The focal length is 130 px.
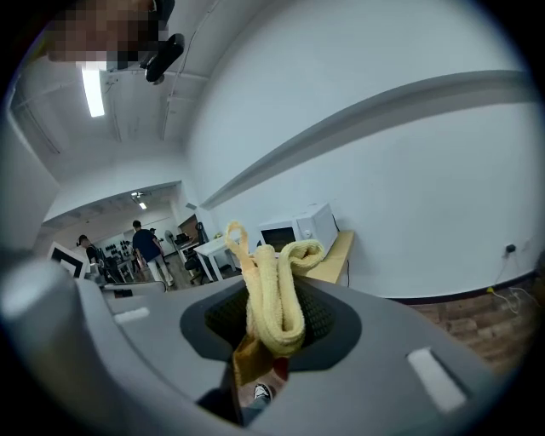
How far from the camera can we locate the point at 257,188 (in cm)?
143.5

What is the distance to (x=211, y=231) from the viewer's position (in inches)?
104.13

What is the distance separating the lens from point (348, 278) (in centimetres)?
97.5

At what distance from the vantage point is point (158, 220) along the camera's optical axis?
458.3cm

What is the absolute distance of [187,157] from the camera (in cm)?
233.6

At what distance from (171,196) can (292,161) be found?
5911 millimetres

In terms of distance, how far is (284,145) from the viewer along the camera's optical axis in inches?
35.89

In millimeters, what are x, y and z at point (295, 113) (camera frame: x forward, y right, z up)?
(730, 156, 683)

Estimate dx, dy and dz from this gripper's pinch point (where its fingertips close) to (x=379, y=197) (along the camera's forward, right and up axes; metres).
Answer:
(0.587, 0.700, 0.163)

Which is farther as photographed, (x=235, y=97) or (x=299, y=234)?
(x=235, y=97)

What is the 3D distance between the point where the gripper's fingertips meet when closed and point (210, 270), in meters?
2.712

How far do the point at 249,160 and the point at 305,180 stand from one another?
0.549 meters

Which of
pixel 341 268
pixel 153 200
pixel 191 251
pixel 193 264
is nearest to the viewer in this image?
pixel 341 268

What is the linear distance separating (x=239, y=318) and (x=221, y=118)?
69.96 inches

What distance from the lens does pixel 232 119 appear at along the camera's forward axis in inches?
44.74

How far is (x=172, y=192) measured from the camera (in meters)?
4.575

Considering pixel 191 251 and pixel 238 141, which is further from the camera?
pixel 191 251

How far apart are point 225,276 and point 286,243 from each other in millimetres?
2172

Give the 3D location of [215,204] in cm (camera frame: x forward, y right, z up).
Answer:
(233.2, -110.4, 19.3)

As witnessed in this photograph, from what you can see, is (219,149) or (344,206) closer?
(344,206)

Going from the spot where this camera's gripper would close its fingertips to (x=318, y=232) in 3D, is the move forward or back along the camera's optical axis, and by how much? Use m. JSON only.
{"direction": "forward", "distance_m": 0.527}

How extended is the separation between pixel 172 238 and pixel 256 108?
582.5 cm

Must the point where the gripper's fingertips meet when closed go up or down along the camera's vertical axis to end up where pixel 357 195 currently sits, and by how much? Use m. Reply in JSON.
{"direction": "up", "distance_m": 0.187}

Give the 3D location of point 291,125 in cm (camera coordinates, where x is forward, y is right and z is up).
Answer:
(78.1, 13.0, 61.8)

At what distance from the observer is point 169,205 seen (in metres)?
4.974

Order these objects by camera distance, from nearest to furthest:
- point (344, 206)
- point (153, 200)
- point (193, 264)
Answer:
point (344, 206) → point (193, 264) → point (153, 200)

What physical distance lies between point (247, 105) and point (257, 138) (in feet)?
1.214
